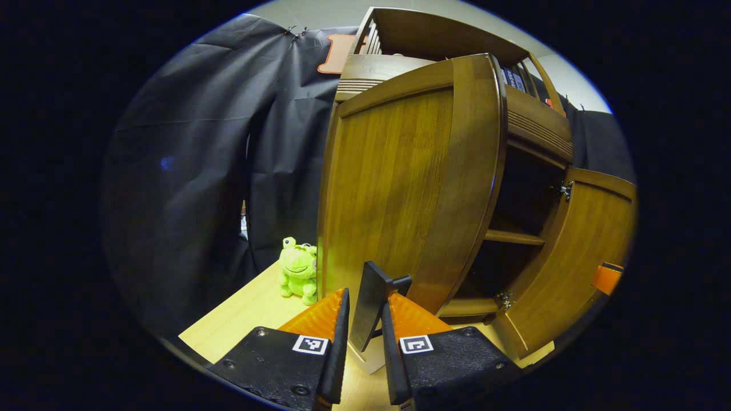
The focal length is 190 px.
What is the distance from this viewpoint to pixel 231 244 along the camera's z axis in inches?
22.98

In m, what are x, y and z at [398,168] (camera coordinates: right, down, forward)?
(0.027, -0.036, 0.141)

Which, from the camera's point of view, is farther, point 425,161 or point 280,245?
point 280,245

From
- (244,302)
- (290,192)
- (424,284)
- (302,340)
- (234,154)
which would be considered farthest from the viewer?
(290,192)

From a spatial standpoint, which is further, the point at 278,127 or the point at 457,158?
the point at 278,127

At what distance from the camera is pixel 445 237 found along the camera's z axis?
0.102 m

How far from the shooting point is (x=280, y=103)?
1.961 ft

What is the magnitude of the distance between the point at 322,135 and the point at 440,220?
734mm

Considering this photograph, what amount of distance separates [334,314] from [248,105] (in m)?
0.755

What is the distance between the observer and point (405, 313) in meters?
0.094

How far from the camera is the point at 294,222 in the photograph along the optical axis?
74.9 centimetres

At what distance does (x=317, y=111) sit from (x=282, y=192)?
16.43 inches

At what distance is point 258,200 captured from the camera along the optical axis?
66.0 cm

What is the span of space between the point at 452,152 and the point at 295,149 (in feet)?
2.278

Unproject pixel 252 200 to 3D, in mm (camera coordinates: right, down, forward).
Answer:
(-468, -33, 655)

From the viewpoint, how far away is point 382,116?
15.1 cm

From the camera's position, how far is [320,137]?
0.706 m

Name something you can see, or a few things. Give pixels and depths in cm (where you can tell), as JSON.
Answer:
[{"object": "shelf", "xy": [513, 237]}, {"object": "shoe cabinet", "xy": [537, 137]}, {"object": "dark handle", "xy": [370, 302], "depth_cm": 11.8}, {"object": "pale wooden table", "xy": [245, 319], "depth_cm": 30.3}, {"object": "green plush frog", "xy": [298, 267]}]
